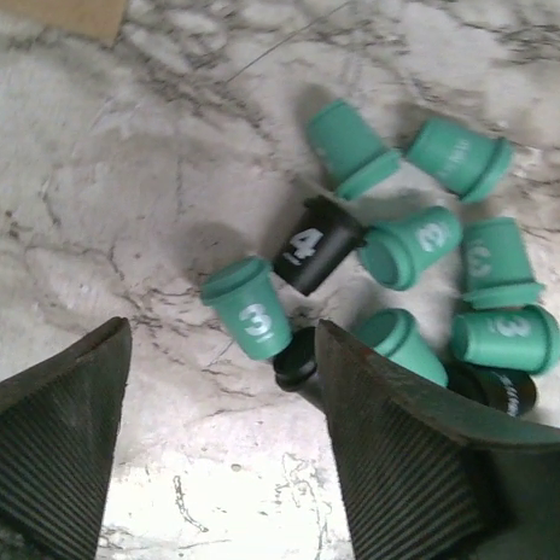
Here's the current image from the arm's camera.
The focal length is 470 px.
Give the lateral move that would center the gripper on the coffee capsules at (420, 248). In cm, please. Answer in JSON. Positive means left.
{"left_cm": -9.6}

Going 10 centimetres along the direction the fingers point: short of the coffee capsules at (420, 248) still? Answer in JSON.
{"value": false}

